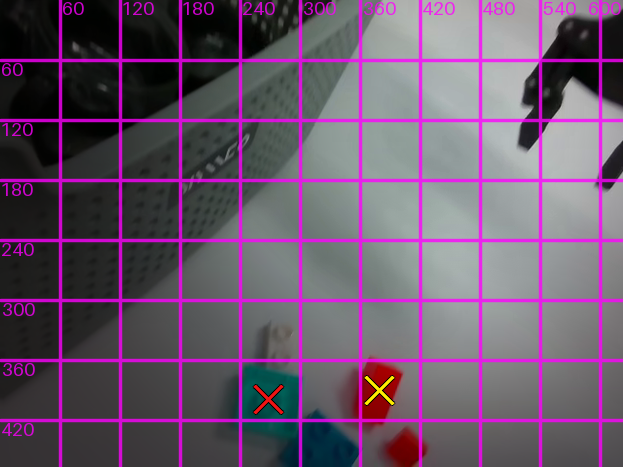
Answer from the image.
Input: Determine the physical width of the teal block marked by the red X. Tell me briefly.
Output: 3.2cm
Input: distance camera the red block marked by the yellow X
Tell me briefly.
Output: Roughly 32.2cm from the viewpoint.
